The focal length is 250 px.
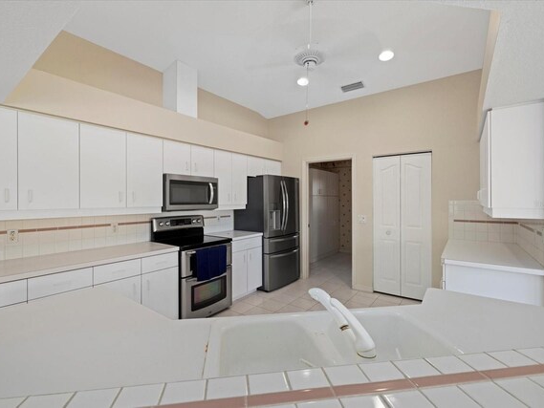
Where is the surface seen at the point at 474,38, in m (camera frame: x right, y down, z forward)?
(2.00, -1.64, 2.54)

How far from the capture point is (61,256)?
87.4 inches

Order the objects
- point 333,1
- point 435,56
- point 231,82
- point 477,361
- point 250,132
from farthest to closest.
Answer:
point 250,132, point 231,82, point 435,56, point 333,1, point 477,361

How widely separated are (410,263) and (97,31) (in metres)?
4.56

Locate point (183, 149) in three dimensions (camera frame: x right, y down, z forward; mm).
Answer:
(-1119, -684, 3116)

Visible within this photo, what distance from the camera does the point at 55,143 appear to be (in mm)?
2112

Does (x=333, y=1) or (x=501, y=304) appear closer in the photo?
(x=501, y=304)

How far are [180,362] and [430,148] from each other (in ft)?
12.3

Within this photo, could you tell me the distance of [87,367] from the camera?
678 mm

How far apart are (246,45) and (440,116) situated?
103 inches

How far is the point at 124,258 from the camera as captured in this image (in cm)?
226

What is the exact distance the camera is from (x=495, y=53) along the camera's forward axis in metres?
1.26

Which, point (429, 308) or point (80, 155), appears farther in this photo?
point (80, 155)

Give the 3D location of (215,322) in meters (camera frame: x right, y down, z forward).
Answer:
(-0.22, 0.45, 0.95)

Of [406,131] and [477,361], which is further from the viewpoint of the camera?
[406,131]

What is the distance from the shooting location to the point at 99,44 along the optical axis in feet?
8.60

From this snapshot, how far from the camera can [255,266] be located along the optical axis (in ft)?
12.4

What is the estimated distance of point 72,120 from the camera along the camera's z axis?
86.8 inches

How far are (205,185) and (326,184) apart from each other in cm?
379

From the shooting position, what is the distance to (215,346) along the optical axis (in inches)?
30.9

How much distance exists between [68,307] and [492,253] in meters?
3.25

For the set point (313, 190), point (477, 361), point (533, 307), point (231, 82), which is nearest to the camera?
point (477, 361)

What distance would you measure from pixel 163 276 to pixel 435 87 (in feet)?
13.3
